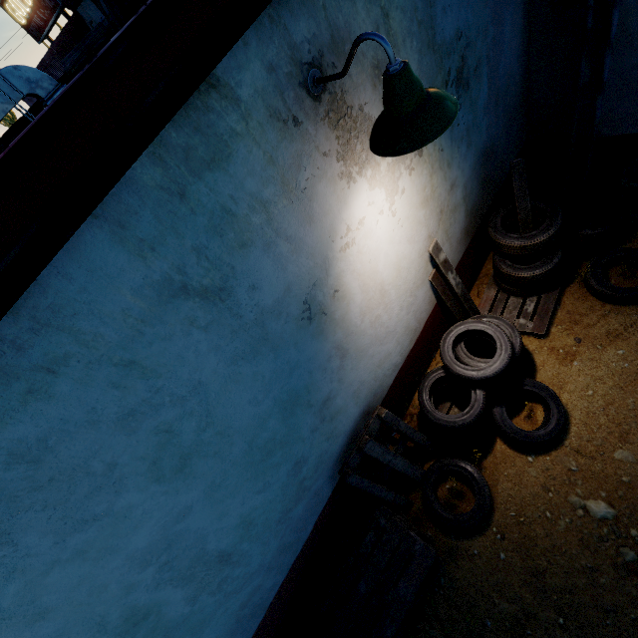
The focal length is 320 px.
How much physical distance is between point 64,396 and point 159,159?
1073 mm

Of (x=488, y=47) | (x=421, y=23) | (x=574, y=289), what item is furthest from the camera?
(x=574, y=289)

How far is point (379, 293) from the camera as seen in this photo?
2.88 m

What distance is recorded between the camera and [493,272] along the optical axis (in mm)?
4113

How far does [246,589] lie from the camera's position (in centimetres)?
279

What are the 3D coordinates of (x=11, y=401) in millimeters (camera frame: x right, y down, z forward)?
(-1184, 317, 1229)

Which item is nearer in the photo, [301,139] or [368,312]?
[301,139]

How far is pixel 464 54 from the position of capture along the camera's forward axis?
2.69m

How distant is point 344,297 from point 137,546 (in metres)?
2.06

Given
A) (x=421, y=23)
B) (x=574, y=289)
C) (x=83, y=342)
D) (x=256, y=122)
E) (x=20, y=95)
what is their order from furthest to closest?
(x=20, y=95), (x=574, y=289), (x=421, y=23), (x=256, y=122), (x=83, y=342)

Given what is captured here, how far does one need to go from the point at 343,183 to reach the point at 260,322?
1.08 meters

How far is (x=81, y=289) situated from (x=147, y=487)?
1.17m

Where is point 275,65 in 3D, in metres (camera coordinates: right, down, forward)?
(-0.21, -1.25, 1.57)

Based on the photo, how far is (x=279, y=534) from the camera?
9.55 ft

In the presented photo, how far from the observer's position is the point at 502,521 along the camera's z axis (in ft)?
10.7

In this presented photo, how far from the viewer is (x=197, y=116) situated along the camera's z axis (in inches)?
54.7

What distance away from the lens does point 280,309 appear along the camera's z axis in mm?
2080

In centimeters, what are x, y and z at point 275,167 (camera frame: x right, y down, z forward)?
(-24, -82, 174)

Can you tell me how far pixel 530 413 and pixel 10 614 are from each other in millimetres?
4360

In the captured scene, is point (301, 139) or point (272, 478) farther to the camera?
point (272, 478)

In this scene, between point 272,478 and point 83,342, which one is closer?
point 83,342

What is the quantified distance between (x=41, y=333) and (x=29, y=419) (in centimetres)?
37

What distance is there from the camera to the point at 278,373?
2.25 m
